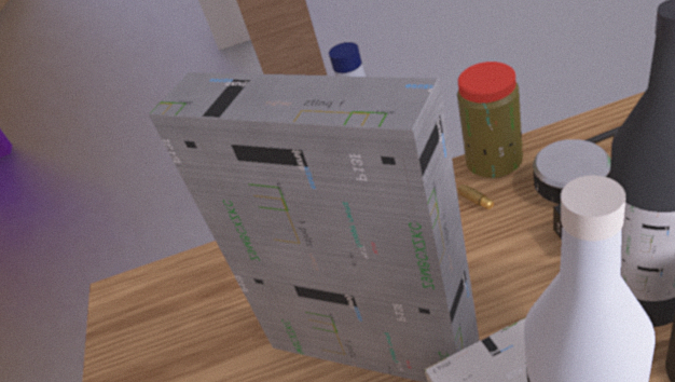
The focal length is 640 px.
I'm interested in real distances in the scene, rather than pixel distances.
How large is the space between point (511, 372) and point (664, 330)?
178mm

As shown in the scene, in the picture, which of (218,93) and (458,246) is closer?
(218,93)

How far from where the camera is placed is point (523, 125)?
225.3 cm

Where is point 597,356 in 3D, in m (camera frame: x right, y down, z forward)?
(0.147, 0.093, 0.354)

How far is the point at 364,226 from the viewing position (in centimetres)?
47.1

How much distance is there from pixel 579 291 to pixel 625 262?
0.766 feet

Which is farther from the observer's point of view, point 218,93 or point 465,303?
point 465,303

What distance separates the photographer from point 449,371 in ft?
1.706

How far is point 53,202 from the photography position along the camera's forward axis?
2.599 metres

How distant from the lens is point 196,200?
0.534 meters

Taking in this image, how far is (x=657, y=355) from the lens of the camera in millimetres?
561

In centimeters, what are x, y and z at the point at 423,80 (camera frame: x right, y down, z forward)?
(5.7, -7.3, 42.6)

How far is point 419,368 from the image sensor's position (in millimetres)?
583

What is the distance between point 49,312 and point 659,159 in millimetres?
2078

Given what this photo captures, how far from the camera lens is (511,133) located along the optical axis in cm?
73.9

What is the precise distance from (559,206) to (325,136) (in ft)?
1.158

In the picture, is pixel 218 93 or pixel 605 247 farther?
pixel 218 93
